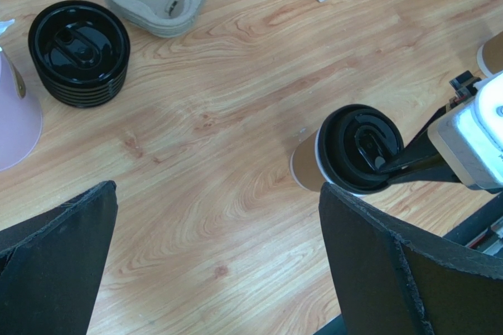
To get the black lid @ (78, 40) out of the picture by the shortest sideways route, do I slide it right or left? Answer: left
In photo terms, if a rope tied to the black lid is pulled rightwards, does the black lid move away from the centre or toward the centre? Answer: toward the centre
